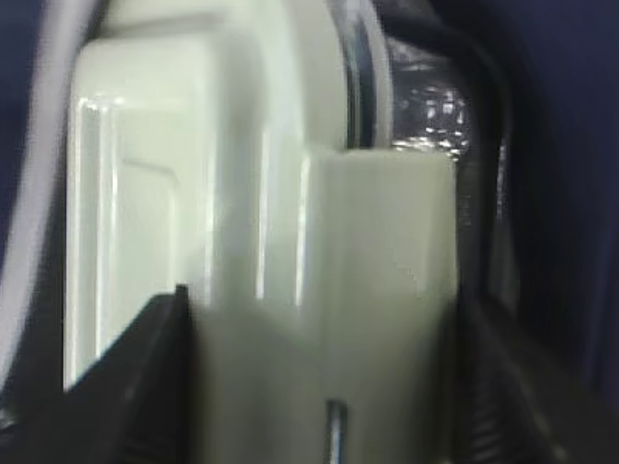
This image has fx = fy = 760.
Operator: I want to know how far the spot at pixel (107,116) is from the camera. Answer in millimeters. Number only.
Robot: 130
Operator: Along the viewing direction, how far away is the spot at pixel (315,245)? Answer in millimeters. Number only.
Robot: 92
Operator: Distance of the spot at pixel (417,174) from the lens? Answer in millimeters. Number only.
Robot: 96
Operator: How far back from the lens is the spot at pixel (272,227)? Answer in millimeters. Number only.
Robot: 96
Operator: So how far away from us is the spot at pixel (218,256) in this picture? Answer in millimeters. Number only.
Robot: 102
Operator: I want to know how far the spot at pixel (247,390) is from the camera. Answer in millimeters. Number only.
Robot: 101
